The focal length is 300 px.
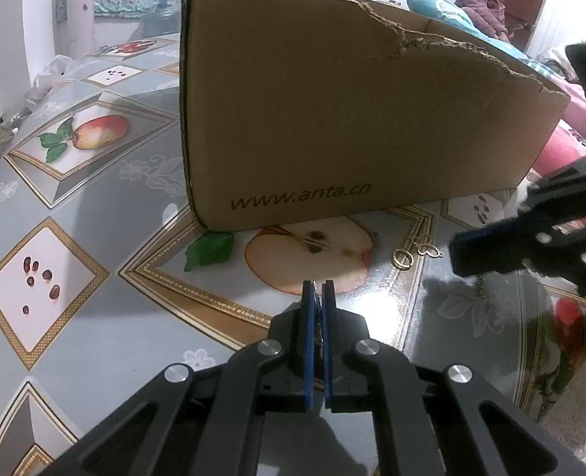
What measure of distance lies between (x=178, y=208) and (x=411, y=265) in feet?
0.435

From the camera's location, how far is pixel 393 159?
14.4 cm

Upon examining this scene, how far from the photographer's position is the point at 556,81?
0.431 meters

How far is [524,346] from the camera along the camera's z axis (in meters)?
0.122

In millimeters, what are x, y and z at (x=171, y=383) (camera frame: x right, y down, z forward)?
(-34, 40, 69)

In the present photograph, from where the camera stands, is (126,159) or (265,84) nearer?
(265,84)

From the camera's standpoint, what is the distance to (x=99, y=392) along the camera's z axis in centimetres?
8.8

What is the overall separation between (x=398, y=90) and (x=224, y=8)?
7.8 cm

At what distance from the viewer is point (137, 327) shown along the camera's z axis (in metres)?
0.110

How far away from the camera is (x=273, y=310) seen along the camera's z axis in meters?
0.127

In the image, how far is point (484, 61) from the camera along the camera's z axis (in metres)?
0.102

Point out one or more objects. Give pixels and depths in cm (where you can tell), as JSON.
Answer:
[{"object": "purple coat", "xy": [484, 2], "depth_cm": 113.8}, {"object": "tablecloth", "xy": [50, 210]}, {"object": "thin chain", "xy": [480, 284]}, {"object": "pink cushion", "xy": [562, 151], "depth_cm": 28.4}, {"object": "brown cardboard box", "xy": [355, 114], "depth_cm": 11.3}]

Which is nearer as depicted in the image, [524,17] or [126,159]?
[126,159]

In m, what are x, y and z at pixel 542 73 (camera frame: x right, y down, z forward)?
(0.615, -0.403, 0.448)

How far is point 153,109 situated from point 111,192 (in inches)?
4.35

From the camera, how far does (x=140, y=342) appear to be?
10.6cm

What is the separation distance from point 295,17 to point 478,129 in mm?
132

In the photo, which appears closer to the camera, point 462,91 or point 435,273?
point 462,91
